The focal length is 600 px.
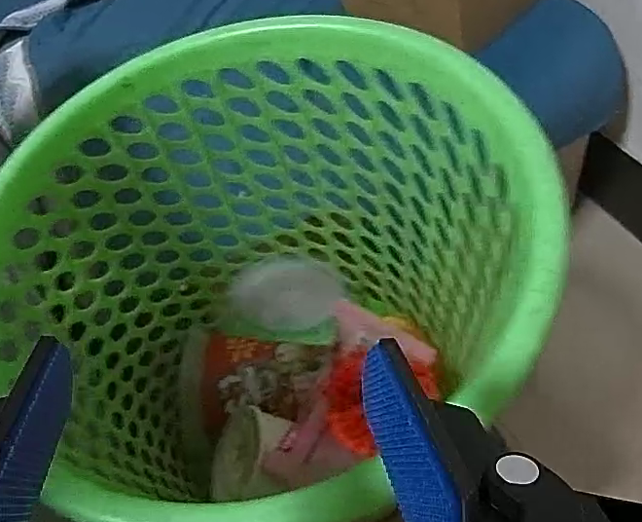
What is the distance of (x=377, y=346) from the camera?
4.71 inches

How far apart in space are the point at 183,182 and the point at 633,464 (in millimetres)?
704

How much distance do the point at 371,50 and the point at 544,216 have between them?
5.51 inches

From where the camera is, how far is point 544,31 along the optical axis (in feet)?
2.318

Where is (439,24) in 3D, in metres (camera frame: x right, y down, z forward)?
(0.150, -0.278, 0.676)

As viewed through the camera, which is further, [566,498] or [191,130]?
[191,130]

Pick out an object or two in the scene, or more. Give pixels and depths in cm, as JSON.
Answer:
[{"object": "blurred round lid", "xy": [285, 295], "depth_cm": 42.9}, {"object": "wrapper", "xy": [261, 378], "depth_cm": 38.2}, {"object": "basket", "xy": [115, 193], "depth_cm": 33.9}]

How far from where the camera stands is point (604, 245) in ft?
2.993

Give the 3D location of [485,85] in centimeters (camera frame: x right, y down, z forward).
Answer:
(7.6, -7.6, 25.4)

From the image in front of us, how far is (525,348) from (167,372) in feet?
0.904

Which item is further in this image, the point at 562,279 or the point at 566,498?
the point at 562,279

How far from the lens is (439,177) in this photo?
318 mm

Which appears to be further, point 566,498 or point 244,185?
point 244,185

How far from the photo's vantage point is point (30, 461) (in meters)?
0.086

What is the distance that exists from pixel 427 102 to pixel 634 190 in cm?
72.1

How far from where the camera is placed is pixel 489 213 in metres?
0.271

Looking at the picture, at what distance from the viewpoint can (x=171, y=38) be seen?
84.0 cm

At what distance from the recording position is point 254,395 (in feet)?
1.228
